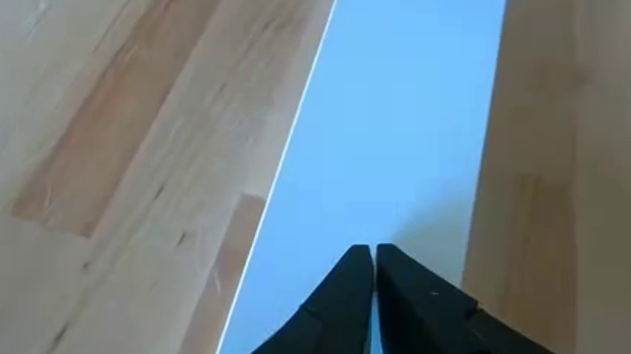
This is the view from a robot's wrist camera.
What's the spatial distance between pixel [542, 67] and pixel [177, 40]? Answer in inches. Answer: about 6.8 in
What's the depth of pixel [42, 312] in this frame? Answer in inches. Answer: about 6.0 in
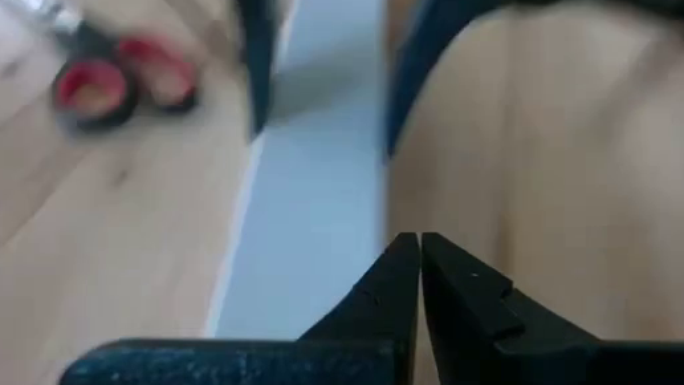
What's the spatial distance between pixel [347, 148] and pixel [536, 377]? Answer in inches. Answer: about 5.7 in
What's the depth of pixel [347, 148] in this frame? Answer in inches. Answer: about 7.2 in
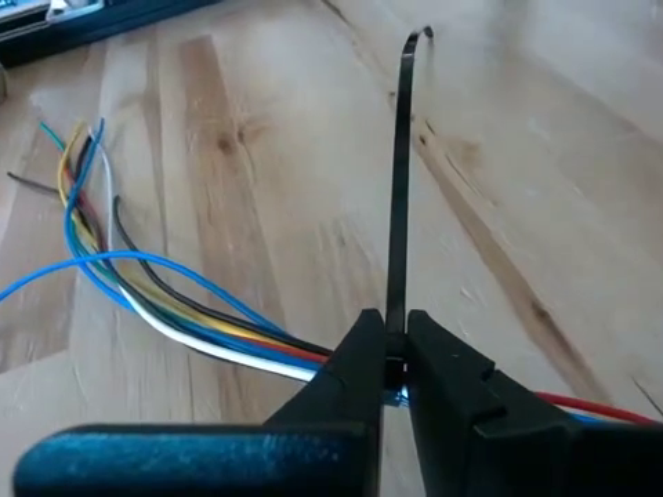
What's the spatial distance between pixel [15, 187] and pixel [89, 383]? Answer in inches. Answer: about 6.4 in
What's the depth of pixel [89, 383] in this frame? Answer in inches. Answer: about 6.7 in
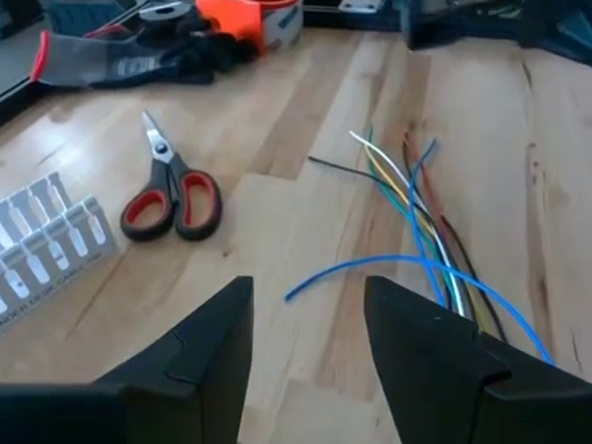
What's the spatial distance between pixel [36, 378] and pixel [343, 334]? Answer in inches. Answer: about 6.8 in
What's the depth of pixel [40, 253] in this frame? Answer in inches. Answer: about 9.8 in
